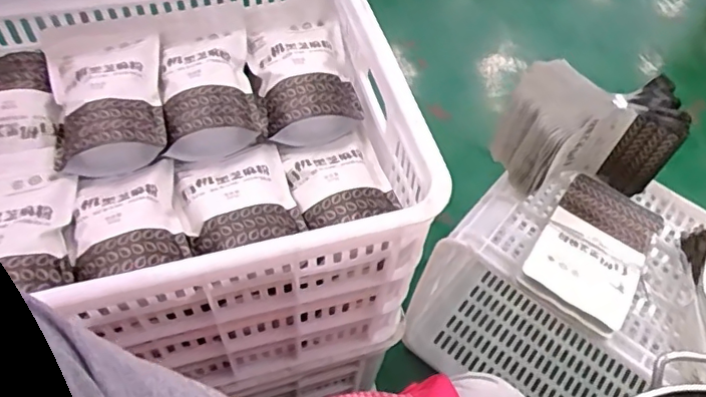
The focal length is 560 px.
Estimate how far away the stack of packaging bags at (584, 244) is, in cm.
76.6
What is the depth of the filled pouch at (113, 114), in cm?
64.5
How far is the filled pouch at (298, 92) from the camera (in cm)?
68.7
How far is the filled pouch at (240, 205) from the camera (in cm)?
58.6
